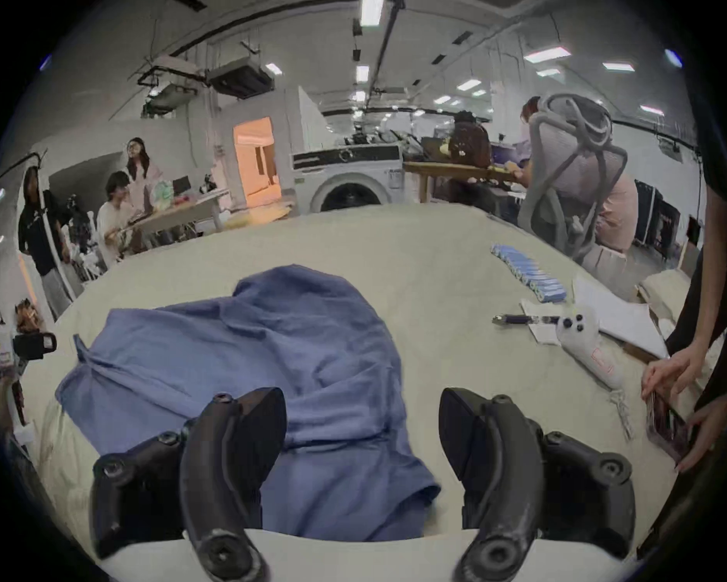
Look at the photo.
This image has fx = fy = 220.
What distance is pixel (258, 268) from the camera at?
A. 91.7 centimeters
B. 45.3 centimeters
B
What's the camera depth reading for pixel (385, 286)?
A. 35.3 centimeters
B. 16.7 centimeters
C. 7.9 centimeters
A
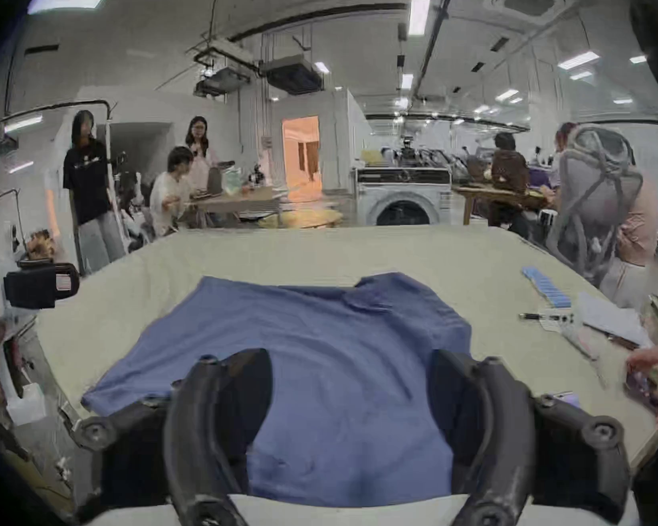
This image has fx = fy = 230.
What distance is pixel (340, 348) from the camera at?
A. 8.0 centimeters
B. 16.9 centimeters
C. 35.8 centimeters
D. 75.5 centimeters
C
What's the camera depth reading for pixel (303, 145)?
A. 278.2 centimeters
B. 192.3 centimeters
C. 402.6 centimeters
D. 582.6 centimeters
D
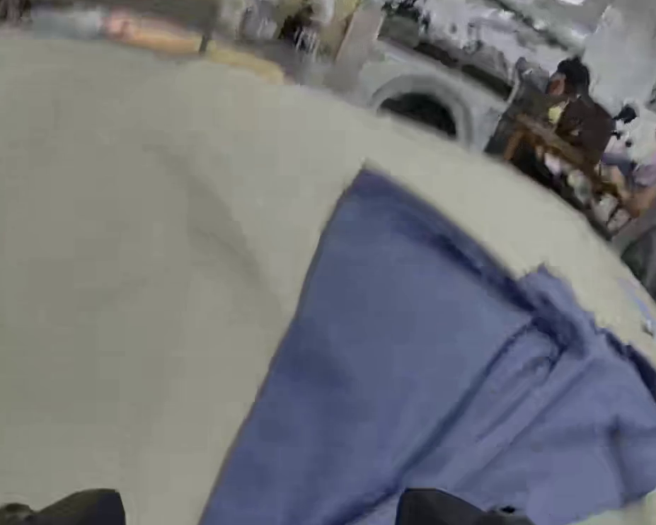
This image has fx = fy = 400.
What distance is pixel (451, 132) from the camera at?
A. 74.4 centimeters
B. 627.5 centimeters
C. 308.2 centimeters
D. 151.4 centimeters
D
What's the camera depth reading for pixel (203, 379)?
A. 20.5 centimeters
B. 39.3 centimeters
A
